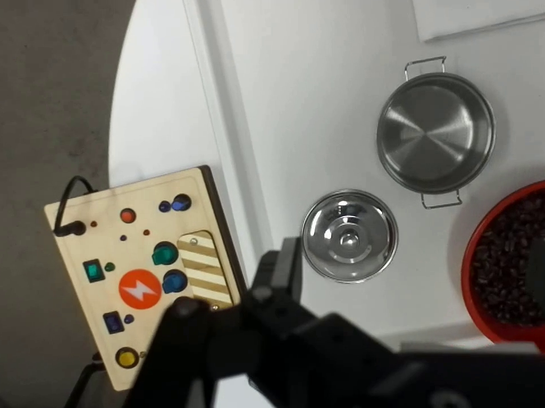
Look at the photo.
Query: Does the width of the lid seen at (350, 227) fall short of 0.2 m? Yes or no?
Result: Yes.
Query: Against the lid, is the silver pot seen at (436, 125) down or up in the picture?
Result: Up.
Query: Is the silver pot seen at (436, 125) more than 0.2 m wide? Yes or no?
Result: No.
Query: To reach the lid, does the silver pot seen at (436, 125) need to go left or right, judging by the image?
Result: Left.
